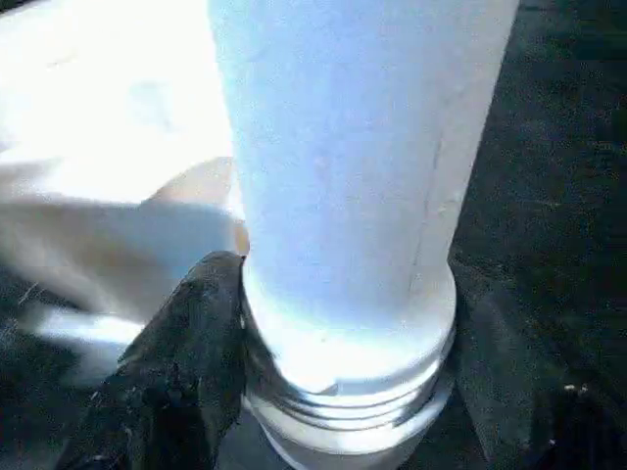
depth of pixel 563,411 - 62 millimeters
